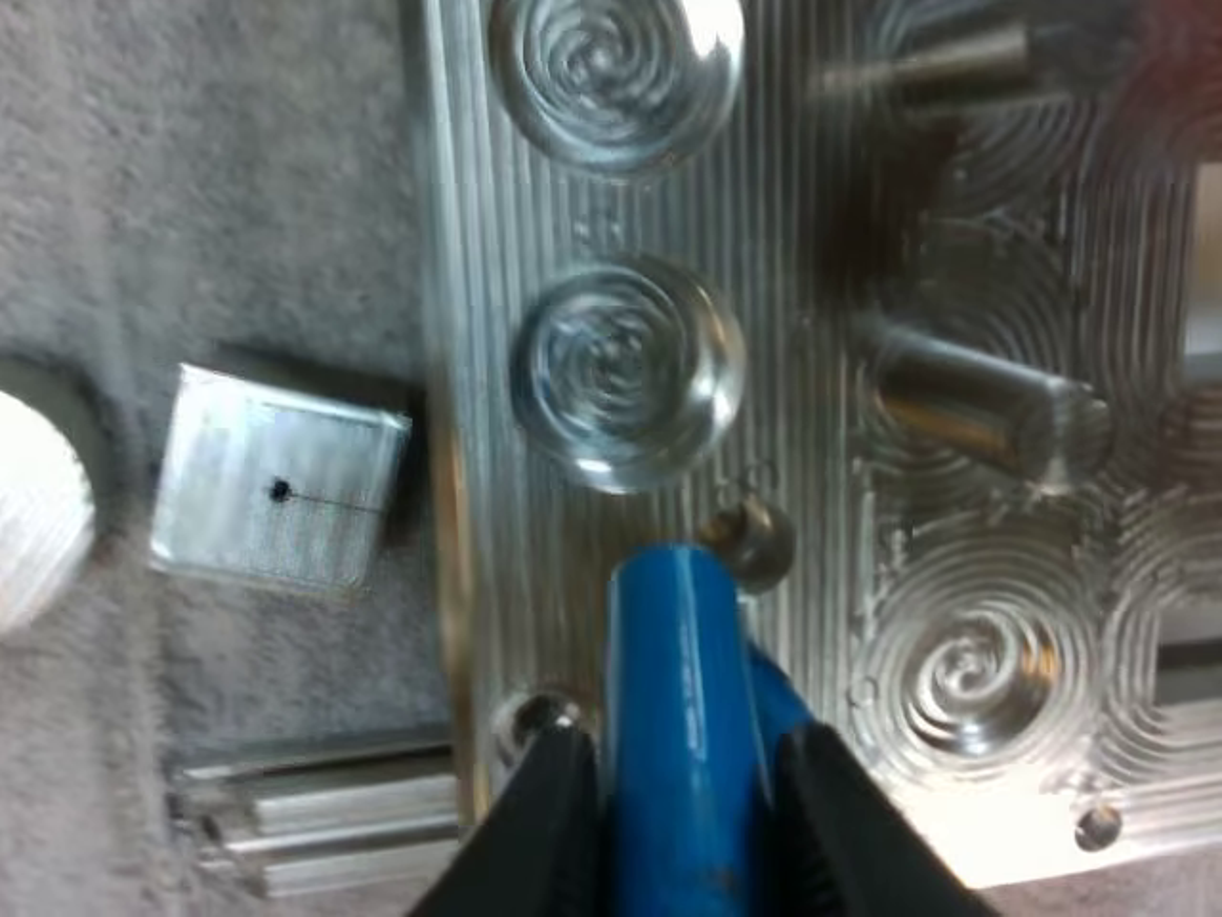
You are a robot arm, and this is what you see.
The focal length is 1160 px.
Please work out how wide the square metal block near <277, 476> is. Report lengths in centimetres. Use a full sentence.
The true width of the square metal block near <277, 476> is 4.0 cm.
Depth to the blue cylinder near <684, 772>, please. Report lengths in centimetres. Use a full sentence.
Measured from the camera, the blue cylinder near <684, 772> is 10.5 cm away.
